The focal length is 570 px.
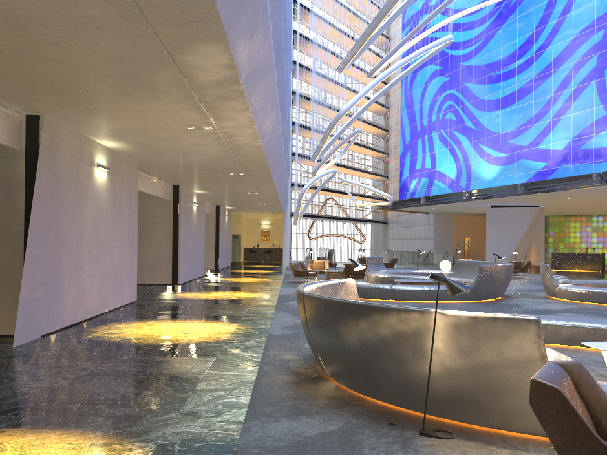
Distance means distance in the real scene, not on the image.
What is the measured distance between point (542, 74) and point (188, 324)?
88.9ft

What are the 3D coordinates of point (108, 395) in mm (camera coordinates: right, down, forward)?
(-1902, 1646, 5559)

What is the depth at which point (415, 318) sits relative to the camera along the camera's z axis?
4.70m

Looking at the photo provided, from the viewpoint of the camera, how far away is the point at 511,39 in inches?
1311

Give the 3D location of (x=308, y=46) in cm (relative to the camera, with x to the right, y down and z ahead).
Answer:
(47, -1634, 5225)

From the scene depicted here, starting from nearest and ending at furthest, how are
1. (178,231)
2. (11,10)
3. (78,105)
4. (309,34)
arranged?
(11,10)
(78,105)
(178,231)
(309,34)

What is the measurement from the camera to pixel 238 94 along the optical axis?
298 inches

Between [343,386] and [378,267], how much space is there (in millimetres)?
17737

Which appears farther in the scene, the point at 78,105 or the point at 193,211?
the point at 193,211

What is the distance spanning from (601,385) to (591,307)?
10.7m

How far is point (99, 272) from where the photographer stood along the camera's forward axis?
1145cm

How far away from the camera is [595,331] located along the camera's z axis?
8.22 m

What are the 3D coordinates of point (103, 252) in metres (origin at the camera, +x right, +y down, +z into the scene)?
(-4.09, 0.51, 11.72)

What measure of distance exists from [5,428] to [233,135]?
6871mm

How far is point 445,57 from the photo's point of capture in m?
39.9

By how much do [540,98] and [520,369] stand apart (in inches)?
1174

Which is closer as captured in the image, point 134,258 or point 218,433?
point 218,433

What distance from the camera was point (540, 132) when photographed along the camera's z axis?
101ft

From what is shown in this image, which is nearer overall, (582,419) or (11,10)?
(582,419)

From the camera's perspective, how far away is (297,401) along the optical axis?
541 centimetres

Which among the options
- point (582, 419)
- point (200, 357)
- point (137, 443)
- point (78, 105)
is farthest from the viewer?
point (78, 105)

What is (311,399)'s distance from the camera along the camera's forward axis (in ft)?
18.1

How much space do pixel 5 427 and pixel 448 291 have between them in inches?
146
